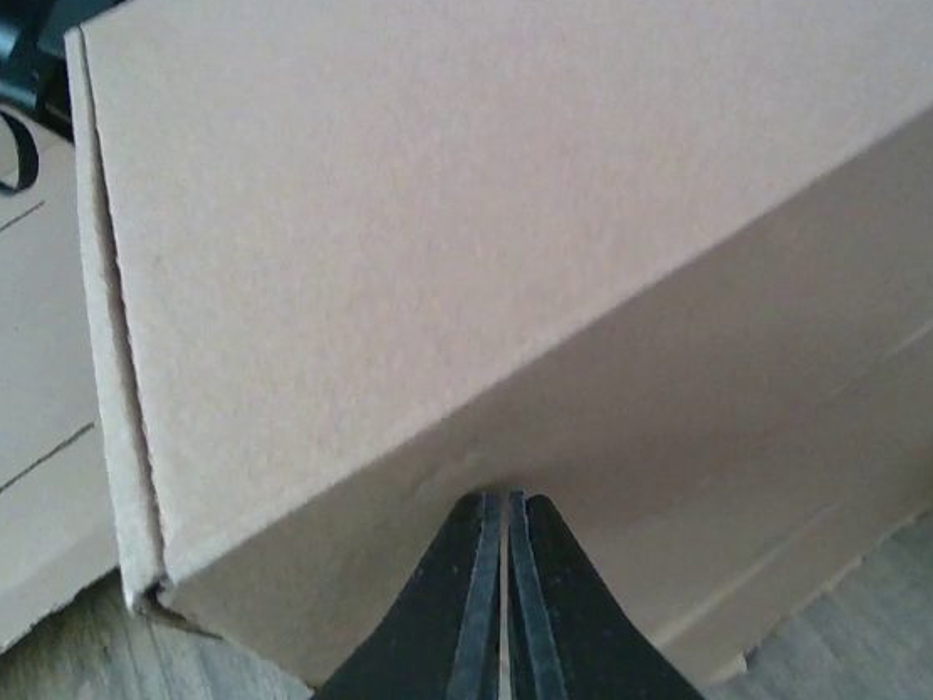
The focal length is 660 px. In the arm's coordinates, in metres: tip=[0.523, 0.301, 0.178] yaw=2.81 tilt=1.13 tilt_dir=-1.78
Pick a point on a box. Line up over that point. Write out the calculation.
Box: at (598, 203)
Where the gripper would land: (502, 533)
Error right in the image ≈ 0.021 m
Error up in the image ≈ 0.033 m
Image right, in the arm's axes = (cos(yaw), sin(yaw)) = (cos(2.81), sin(2.81)) = (-0.946, 0.326)
Image up, in the arm's axes = (-sin(yaw), cos(yaw)) = (-0.326, -0.946)
Move = error right * image right + error up * image up = 0.021 * (-0.946, 0.326) + 0.033 * (-0.326, -0.946) = (-0.031, -0.024) m
Target = tip + move = (0.523, 0.301) + (-0.031, -0.024) = (0.492, 0.277) m
Distance to move = sqrt((-0.031)^2 + (-0.024)^2) = 0.039 m
Lined up to begin with (within 0.02 m)? 0.039 >= 0.02, so no
